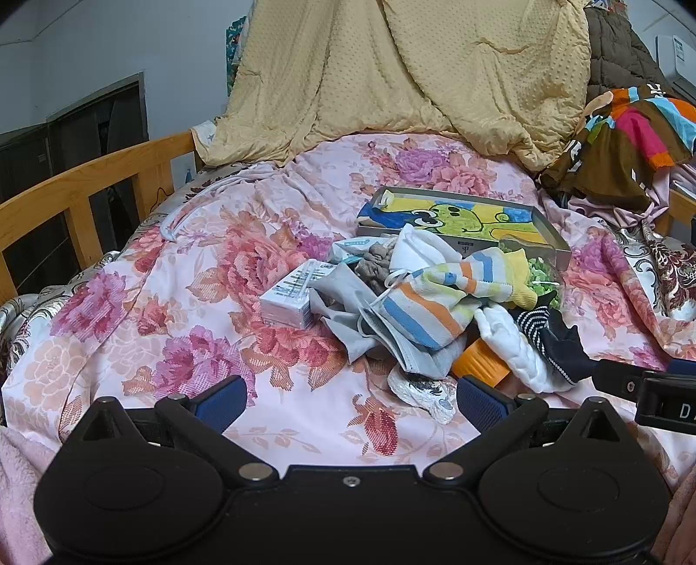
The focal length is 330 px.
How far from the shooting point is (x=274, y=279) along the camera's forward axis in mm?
395

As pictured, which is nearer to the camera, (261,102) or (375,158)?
(375,158)

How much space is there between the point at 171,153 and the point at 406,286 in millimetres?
646

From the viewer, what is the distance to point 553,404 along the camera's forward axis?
0.802ft

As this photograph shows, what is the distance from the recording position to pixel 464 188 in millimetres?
707

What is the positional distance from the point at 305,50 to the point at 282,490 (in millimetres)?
1233

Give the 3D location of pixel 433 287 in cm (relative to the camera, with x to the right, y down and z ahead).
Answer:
(6.8, -1.0, 26.6)

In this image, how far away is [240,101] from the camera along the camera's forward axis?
3.063 feet

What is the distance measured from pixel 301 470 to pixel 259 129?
986mm

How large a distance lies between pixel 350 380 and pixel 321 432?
0.05m

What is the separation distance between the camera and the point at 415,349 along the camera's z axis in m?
0.26

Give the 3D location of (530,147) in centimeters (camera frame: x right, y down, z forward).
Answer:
(45.8, -39.3, 68.0)

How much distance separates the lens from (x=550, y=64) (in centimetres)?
60.3

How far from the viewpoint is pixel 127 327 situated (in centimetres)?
25.6

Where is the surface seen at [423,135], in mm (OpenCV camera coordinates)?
(191, -441, 777)

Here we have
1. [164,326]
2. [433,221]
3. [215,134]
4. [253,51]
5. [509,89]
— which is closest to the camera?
[164,326]

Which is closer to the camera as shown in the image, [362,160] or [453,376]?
[453,376]

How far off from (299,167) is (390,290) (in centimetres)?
57.6

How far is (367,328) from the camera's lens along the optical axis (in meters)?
0.29

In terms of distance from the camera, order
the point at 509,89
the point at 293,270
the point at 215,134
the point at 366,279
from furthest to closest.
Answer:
the point at 509,89, the point at 215,134, the point at 293,270, the point at 366,279

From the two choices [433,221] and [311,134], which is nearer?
[433,221]

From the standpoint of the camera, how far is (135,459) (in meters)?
0.05

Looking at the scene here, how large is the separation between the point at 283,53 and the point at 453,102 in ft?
2.09
